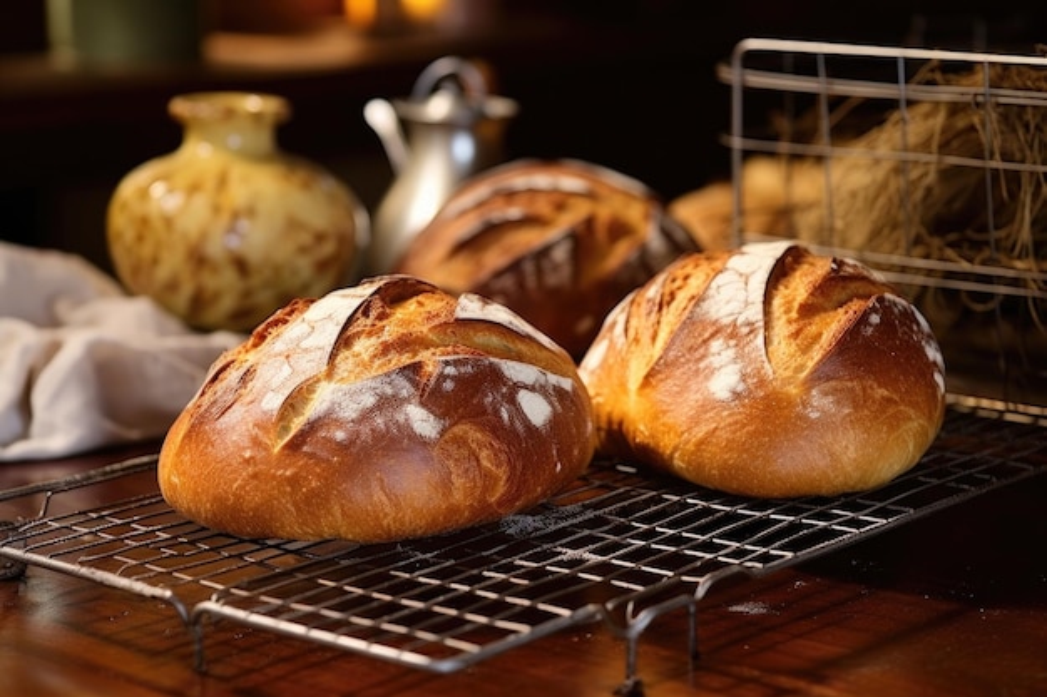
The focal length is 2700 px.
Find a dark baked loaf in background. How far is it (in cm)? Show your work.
Position in the image: (547, 243)
Edge pixels: (407, 249), (694, 243)
Size in pixels = √((694 − 407)² + (249 − 243)²) = 287 px
True size ≈ 20.0 cm
Depth = focal length × true size ÷ size in pixels = 2700 × 20.0 ÷ 287 = 188.2 cm
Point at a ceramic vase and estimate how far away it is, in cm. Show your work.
Position in the image: (233, 216)
Edge pixels: (109, 206), (367, 229)
Size in pixels = √((367 − 109)² + (229 − 206)²) = 259 px
True size ≈ 18.2 cm
Depth = focal length × true size ÷ size in pixels = 2700 × 18.2 ÷ 259 = 189.7 cm
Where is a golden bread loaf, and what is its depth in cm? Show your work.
Position in the image: (380, 420)
Edge pixels: (163, 450), (584, 390)
Size in pixels = √((584 − 163)² + (450 − 390)²) = 425 px
True size ≈ 23.0 cm
Depth = focal length × true size ÷ size in pixels = 2700 × 23.0 ÷ 425 = 146.1 cm
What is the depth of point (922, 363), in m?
1.55
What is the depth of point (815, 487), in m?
1.51
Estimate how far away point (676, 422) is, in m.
1.53
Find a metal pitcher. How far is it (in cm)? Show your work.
Position in the image: (432, 149)
Edge pixels: (368, 274), (474, 64)
Size in pixels = √((474 − 368)² + (274 − 64)²) = 235 px
True size ≈ 17.8 cm
Depth = focal length × true size ÷ size in pixels = 2700 × 17.8 ÷ 235 = 204.5 cm
